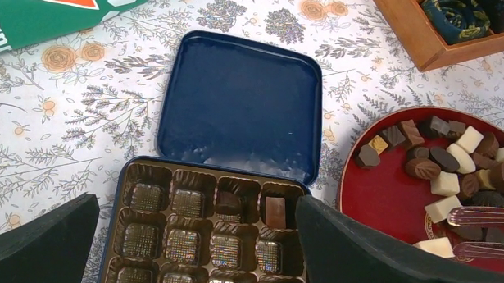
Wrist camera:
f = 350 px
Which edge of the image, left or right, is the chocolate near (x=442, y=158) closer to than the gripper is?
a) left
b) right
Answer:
b
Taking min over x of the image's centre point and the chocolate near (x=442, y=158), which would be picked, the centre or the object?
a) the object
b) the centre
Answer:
b
